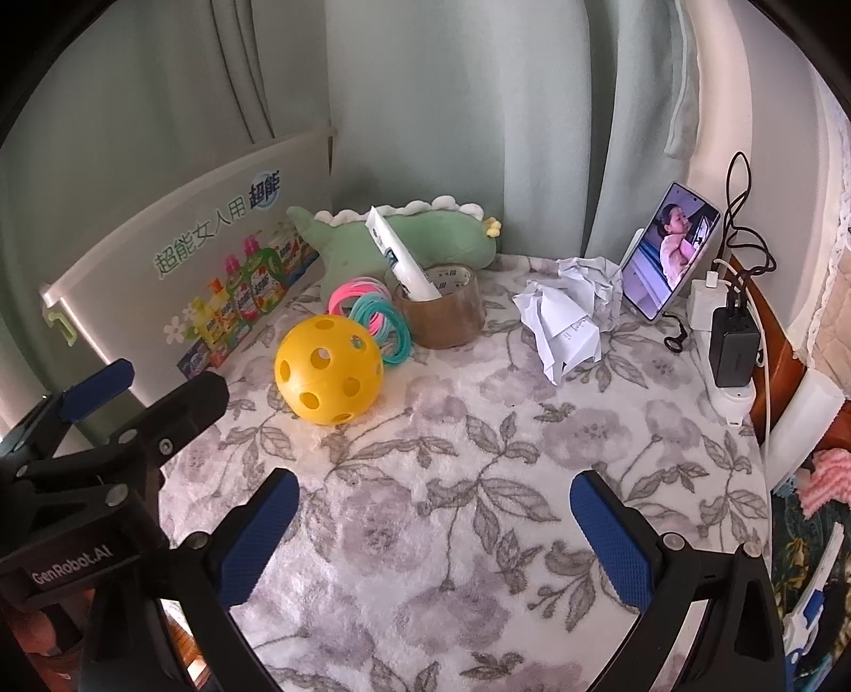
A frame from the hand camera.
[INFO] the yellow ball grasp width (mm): 86
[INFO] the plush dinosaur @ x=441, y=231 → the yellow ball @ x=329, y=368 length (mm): 213
